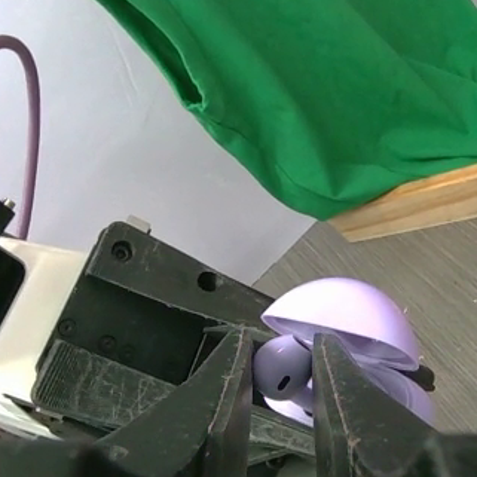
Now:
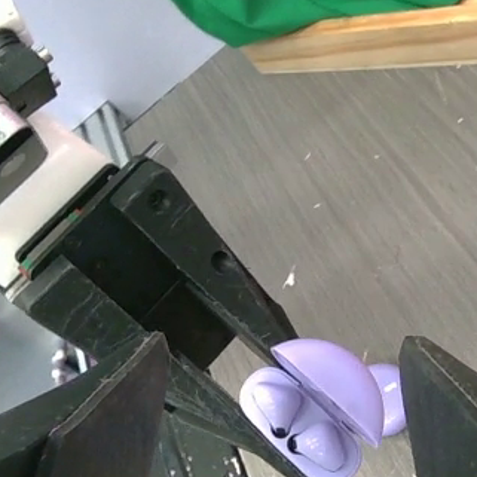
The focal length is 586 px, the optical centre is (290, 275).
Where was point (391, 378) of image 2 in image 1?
out of view
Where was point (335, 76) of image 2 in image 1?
[421, 233]
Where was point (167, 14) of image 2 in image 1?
[260, 204]
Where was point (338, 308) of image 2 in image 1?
hidden
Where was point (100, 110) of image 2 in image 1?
hidden
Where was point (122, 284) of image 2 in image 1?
moved
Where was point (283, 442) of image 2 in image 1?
moved
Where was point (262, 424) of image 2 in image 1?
moved
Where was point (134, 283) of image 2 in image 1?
moved
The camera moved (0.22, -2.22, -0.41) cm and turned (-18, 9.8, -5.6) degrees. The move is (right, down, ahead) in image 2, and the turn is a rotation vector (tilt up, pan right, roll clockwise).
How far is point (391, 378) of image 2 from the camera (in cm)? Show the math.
In image 1: out of view, so can't triangulate
Depth ≈ 39.3 cm
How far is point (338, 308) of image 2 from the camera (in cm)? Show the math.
In image 1: hidden, so can't triangulate
Depth ≈ 45.5 cm
